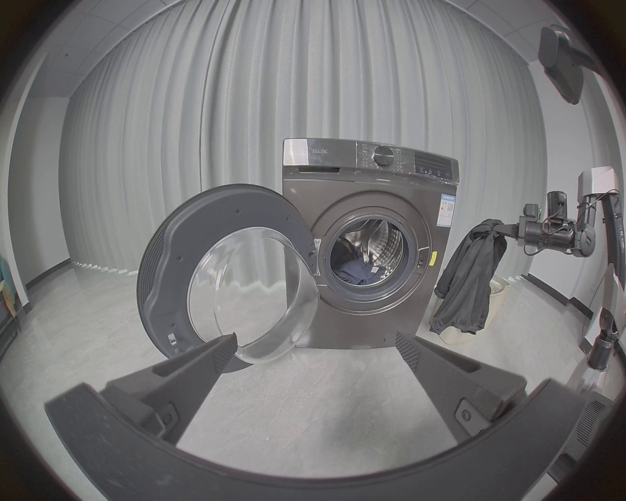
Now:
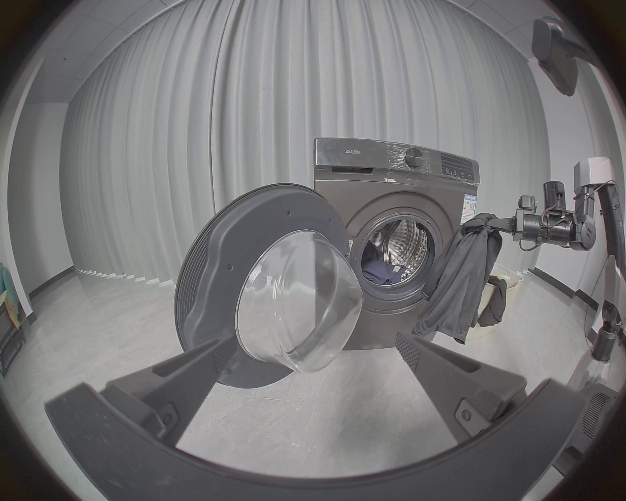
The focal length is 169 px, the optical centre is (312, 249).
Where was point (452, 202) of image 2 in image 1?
[427, 201]
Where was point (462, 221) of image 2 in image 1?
[440, 222]
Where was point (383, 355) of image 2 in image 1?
[358, 356]
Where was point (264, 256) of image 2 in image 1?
[213, 250]
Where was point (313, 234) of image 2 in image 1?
[264, 231]
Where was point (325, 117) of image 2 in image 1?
[311, 118]
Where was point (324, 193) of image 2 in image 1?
[291, 192]
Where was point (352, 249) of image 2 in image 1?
[320, 247]
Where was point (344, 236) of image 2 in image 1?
[306, 235]
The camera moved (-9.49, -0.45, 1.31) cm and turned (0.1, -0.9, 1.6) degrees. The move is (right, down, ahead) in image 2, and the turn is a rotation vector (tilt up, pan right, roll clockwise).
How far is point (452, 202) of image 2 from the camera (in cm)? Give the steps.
In image 1: (427, 201)
Lens distortion: too large to triangulate
Estimated depth ≈ 46.4 cm
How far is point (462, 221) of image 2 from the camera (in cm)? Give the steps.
In image 1: (440, 222)
Lens distortion: too large to triangulate
Estimated depth ≈ 48.3 cm
